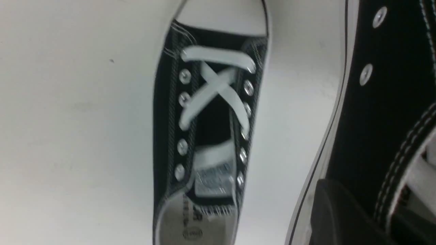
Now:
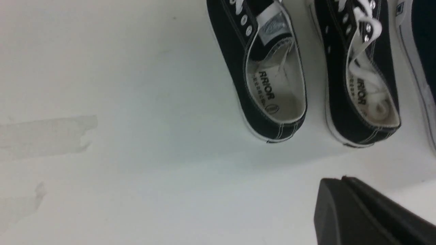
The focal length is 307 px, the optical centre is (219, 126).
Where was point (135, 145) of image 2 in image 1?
[10, 222]
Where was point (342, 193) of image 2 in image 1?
on the gripper
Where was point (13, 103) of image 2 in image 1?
out of view
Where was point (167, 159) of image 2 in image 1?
out of view
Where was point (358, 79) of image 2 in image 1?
out of view
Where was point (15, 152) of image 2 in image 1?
out of view
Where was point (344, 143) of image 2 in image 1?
out of view
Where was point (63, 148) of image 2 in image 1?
out of view
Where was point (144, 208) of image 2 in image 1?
out of view
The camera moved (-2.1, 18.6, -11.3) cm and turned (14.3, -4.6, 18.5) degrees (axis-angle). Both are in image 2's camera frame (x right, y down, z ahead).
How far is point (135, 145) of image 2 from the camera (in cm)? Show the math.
Same point in image 1: (10, 222)
Lens distortion: small
Corrected for the turn = (10, 222) rotated by (-14.3, 4.6, -18.5) degrees = (74, 374)
Disparity in y = 374 - 145 = 229 px
Pixels from centre = 374 - 126 = 248 px
Depth = (focal length * move down - pixels from centre * move ahead) / disparity = (307 * 18.6 - 248 * (-11.3)) / 229 = (5710.2 - (-2802.4)) / 229 = 8512.6 / 229 = 37.2 cm
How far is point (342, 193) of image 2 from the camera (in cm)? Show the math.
Same point in image 1: it moves with the camera, so can't triangulate
Estimated depth ≈ 10.3 cm
